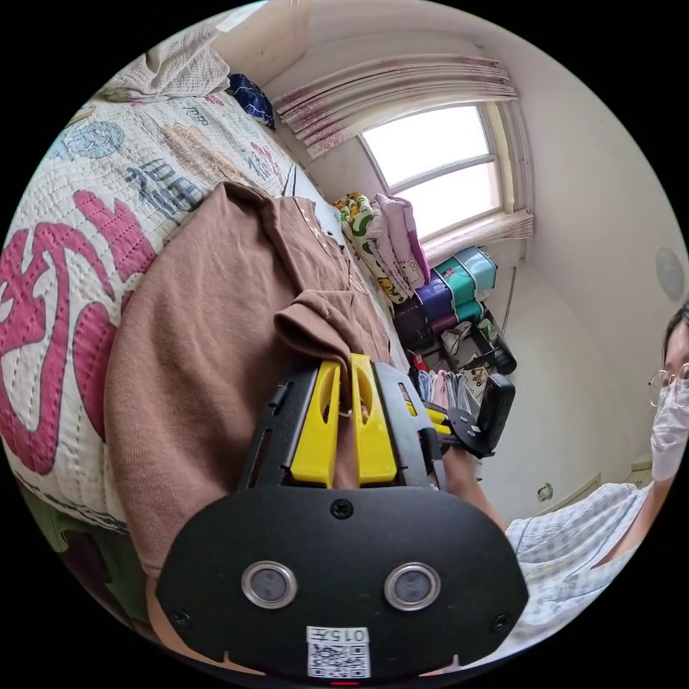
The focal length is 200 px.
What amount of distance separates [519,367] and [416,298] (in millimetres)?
2003

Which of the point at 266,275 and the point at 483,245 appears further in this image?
the point at 483,245

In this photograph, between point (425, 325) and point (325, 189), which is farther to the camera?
point (425, 325)

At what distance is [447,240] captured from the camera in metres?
2.48

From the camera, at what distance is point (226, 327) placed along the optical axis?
0.15 m

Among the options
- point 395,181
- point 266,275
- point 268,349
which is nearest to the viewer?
point 268,349

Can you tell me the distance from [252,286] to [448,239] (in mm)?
3189

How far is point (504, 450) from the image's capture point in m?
2.08

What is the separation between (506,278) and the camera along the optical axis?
297.8 cm

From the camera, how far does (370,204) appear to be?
158.4cm

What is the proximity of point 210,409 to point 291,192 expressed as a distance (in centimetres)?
79.8

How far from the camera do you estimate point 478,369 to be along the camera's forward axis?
102.02 inches

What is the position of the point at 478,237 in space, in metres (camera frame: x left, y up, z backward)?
(-1.941, 1.698, -2.340)

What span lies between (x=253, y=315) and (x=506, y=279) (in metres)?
4.37

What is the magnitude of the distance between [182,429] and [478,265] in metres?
3.19

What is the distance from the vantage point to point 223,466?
102 mm

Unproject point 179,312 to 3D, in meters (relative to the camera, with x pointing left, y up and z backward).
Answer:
(0.115, 0.027, -0.108)

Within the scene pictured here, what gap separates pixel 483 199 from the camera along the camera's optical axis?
85.15 inches

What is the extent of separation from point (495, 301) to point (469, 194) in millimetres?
1875

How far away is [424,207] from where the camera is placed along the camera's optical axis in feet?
7.58

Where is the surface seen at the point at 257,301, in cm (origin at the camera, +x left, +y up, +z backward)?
(10.1, 5.5, -20.7)

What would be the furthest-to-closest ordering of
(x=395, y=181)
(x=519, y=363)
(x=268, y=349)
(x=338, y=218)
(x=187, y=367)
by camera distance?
(x=519, y=363) > (x=395, y=181) > (x=338, y=218) > (x=268, y=349) > (x=187, y=367)

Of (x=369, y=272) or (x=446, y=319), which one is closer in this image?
(x=369, y=272)
